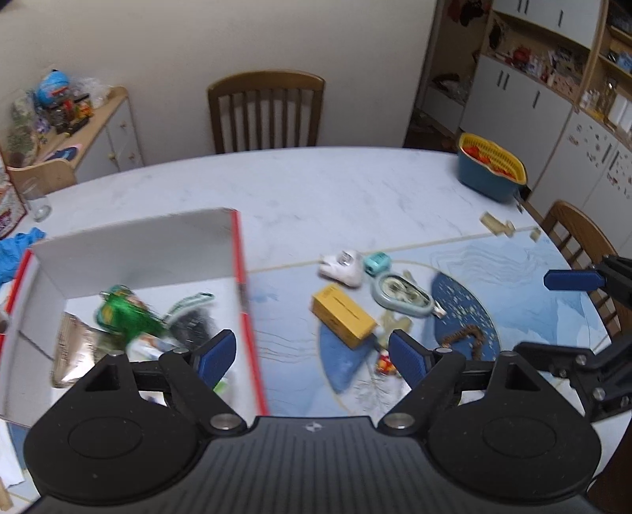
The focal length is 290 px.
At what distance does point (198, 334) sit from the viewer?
27.9cm

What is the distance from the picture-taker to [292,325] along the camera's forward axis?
33.4 cm

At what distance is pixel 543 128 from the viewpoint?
1461 millimetres

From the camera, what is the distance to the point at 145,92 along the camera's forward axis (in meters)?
0.867

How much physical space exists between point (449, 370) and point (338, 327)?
23.6 centimetres

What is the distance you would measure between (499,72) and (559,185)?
40.44 inches

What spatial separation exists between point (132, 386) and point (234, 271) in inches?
11.55

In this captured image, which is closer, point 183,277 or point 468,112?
point 183,277

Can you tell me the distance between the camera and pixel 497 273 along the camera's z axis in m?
0.413

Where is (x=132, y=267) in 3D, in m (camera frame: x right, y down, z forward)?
(-0.216, 0.005, 0.310)

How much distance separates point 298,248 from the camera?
0.411 meters

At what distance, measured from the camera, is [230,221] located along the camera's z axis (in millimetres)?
298

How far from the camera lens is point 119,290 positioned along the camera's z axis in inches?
11.19

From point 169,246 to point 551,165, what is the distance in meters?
2.301

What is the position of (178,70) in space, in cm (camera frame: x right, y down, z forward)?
(-50.2, -72.5, 85.3)

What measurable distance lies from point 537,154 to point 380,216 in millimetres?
2026

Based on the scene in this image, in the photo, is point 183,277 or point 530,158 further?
point 530,158

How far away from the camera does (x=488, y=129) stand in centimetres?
196.7

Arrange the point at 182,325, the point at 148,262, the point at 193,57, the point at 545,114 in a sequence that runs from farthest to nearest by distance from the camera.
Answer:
the point at 545,114 > the point at 193,57 > the point at 148,262 > the point at 182,325

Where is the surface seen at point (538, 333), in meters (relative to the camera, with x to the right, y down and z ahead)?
(0.342, 0.106, 0.342)

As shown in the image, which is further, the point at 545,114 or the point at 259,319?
the point at 545,114

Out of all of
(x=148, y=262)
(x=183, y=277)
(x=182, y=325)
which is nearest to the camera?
(x=182, y=325)

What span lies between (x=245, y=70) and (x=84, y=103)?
24.14 inches
